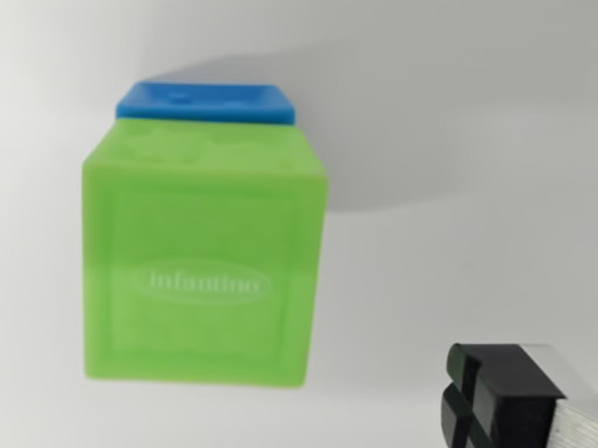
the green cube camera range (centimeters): 14.0
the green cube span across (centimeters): 5.3
